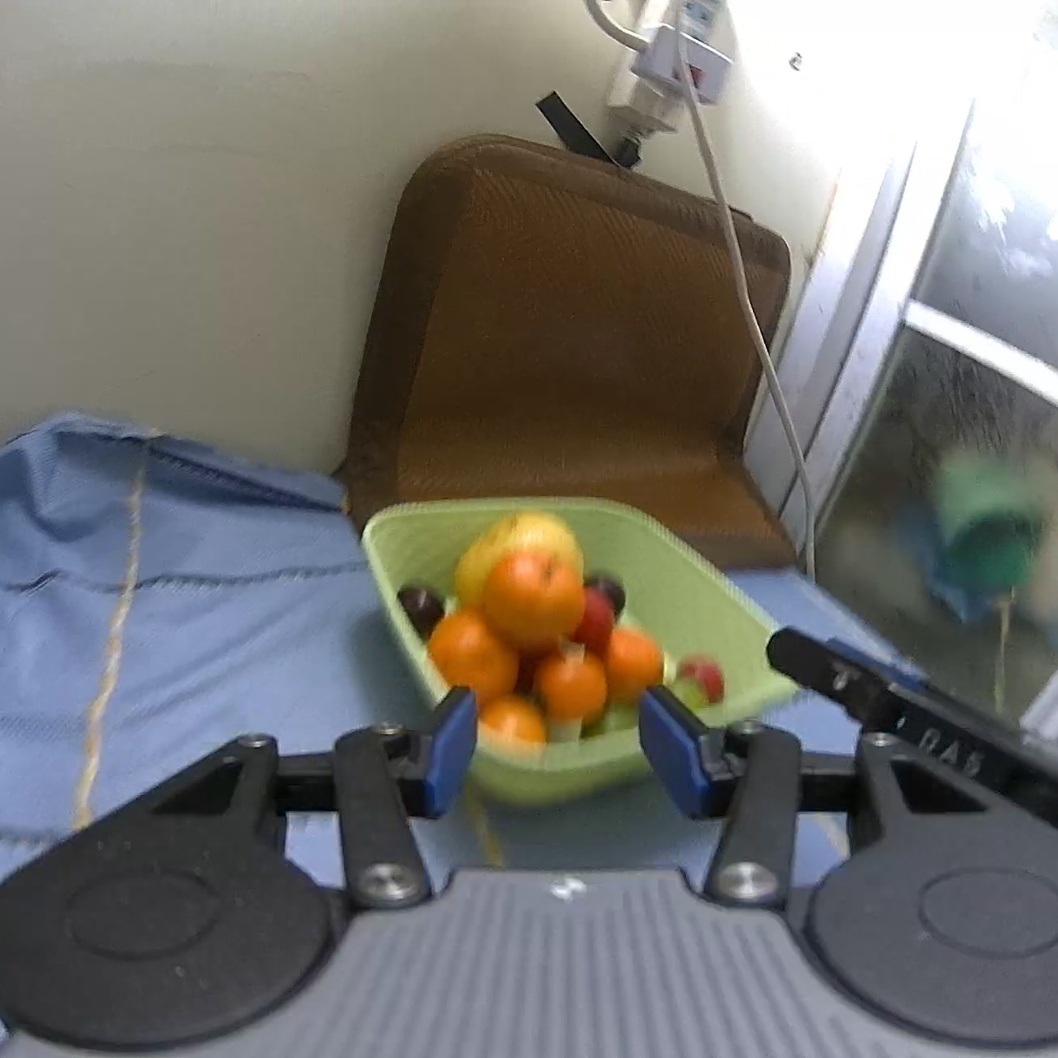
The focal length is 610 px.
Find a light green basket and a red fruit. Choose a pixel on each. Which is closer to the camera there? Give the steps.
Light green basket: at (681, 601), depth ≈ 33.7 cm
Red fruit: at (699, 666), depth ≈ 29.7 cm
Compare the depths: 29.7 < 33.7
Answer: red fruit
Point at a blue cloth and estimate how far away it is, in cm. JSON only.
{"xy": [251, 626], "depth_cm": 27.4}
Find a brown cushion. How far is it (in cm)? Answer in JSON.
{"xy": [559, 339], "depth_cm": 43.2}
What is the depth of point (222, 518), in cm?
33.3
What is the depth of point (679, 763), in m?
0.110
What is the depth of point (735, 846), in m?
0.065
